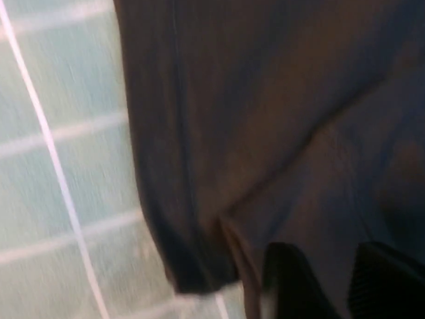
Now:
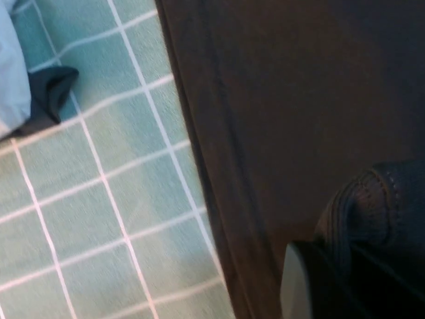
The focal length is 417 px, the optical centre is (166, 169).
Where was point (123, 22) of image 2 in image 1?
out of view
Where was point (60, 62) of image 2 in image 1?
out of view
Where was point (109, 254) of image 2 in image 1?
out of view
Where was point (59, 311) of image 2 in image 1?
out of view
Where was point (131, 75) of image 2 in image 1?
out of view
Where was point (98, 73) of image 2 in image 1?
out of view
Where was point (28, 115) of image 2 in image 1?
out of view
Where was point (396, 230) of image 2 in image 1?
moved
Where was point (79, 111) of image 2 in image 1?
out of view
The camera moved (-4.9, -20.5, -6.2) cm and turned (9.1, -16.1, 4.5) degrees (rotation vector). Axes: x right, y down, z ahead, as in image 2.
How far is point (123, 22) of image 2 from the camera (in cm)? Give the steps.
In image 1: out of view, so can't triangulate
Depth by eye ~ 24.6 cm
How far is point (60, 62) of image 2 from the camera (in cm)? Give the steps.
In image 1: out of view, so can't triangulate
Depth by eye ~ 25.3 cm
